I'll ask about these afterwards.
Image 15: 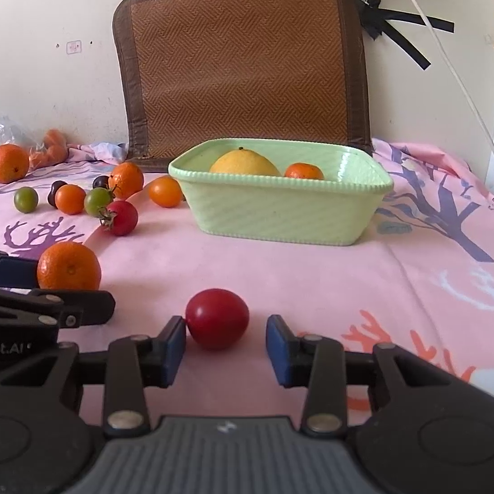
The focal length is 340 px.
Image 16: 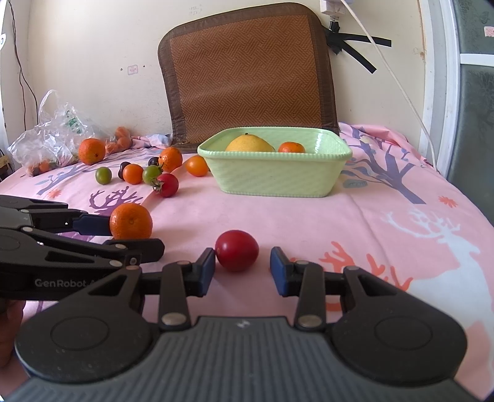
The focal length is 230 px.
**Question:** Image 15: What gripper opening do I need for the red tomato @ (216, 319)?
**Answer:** Close to 2.8 centimeters.

